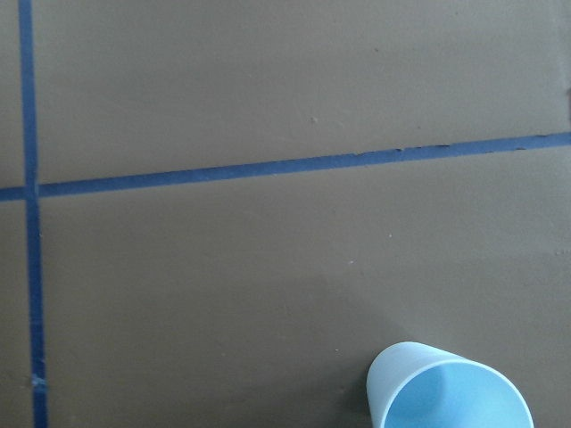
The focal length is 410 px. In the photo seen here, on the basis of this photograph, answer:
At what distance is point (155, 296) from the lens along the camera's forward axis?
295mm

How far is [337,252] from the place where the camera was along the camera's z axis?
299 mm

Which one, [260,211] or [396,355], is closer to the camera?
[396,355]

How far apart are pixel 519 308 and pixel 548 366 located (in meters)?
0.045

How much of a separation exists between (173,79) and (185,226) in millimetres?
110

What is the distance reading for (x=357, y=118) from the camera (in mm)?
308

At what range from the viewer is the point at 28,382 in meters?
0.288

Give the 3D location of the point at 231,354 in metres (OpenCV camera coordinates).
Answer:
(-0.038, 0.098, 0.291)

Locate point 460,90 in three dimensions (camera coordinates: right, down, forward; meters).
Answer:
(0.131, -0.094, 0.310)

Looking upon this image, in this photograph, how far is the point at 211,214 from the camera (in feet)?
0.987

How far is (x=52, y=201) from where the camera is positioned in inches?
11.85

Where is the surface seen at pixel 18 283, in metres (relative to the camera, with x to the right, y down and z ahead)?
(-0.191, 0.049, 0.295)

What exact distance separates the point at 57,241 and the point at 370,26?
28.1cm

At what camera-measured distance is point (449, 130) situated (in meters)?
0.307

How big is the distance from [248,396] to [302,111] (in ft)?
0.684

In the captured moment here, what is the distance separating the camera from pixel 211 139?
0.306 m

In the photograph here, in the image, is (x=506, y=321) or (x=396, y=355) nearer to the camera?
(x=396, y=355)

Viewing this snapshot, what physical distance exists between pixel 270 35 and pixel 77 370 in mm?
281

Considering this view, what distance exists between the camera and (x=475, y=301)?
296 millimetres

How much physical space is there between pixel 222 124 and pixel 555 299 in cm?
27.2
